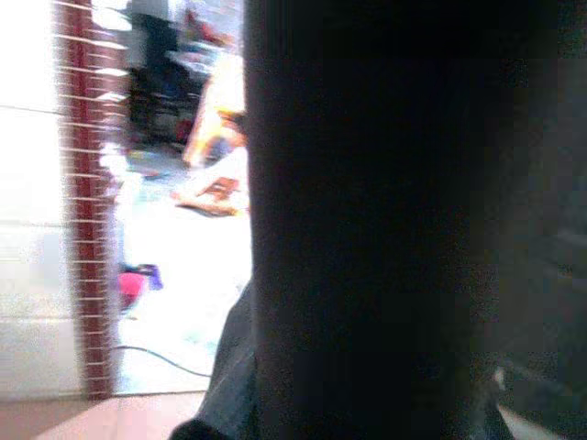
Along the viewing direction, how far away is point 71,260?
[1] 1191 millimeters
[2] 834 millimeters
2
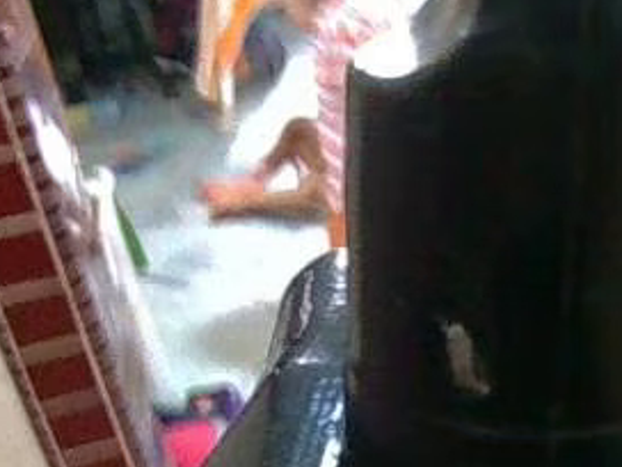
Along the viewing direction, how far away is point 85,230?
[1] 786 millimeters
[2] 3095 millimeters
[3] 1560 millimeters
1
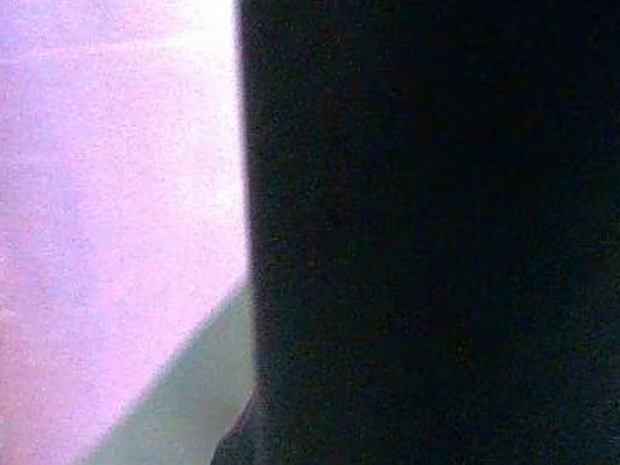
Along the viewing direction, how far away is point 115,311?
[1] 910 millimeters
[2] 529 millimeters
2
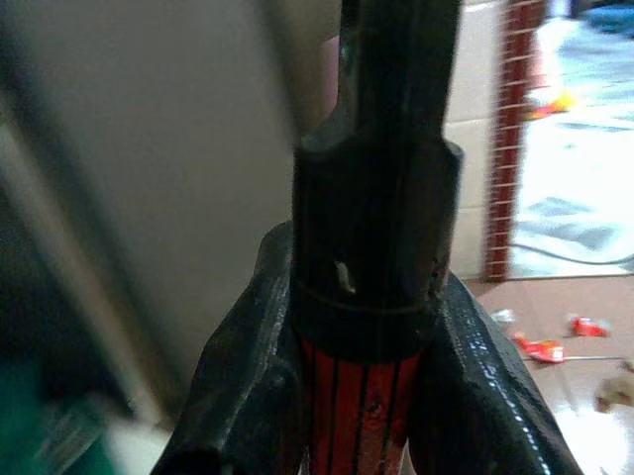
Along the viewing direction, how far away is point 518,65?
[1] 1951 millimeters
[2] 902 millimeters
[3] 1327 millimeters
2
